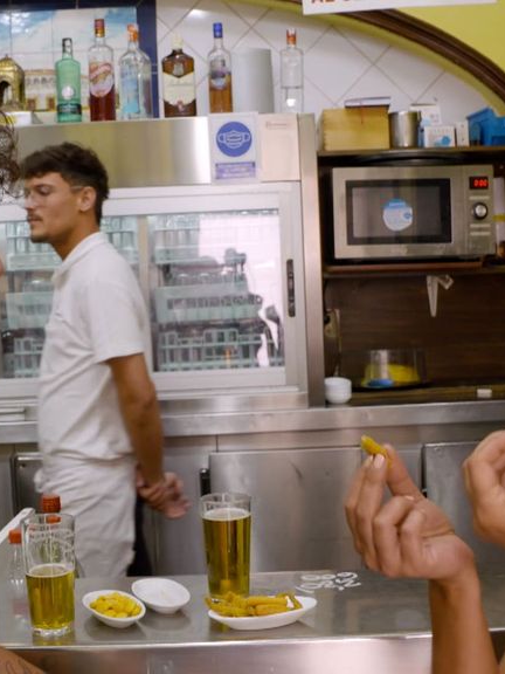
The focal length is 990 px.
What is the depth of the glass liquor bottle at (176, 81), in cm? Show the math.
Edge pixels: (176, 35), (180, 117)
Physical size: about 35.7 cm
Size in pixels = sqrt((180 - 176)^2 + (117 - 35)^2) = 82 px
Distance = focal length * physical size / size in pixels = 990 * 35.7 / 82 = 431.0 cm
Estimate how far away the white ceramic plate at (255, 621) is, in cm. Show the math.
Edge pixels: (209, 618), (316, 600)
Physical size: about 19.1 cm
Size in pixels = sqrt((316 - 209)^2 + (618 - 600)^2) = 109 px
Distance = focal length * physical size / size in pixels = 990 * 19.1 / 109 = 173.5 cm
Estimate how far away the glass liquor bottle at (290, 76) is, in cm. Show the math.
Edge pixels: (291, 28), (291, 112)
Physical size: about 38.8 cm
Size in pixels = 112 - 28 = 84 px
Distance = focal length * physical size / size in pixels = 990 * 38.8 / 84 = 457.3 cm
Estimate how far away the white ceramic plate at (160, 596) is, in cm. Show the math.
Edge pixels: (132, 593), (190, 593)
Physical size: about 11.2 cm
Size in pixels = 190 - 132 = 58 px
Distance = focal length * physical size / size in pixels = 990 * 11.2 / 58 = 191.2 cm
